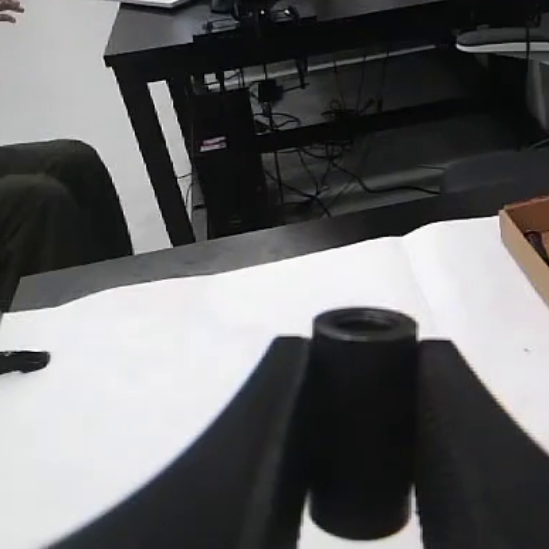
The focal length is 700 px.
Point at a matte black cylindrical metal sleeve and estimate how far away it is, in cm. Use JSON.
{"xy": [363, 451], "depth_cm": 10.7}
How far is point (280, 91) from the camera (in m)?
2.91
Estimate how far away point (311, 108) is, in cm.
269.8
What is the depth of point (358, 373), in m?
0.10
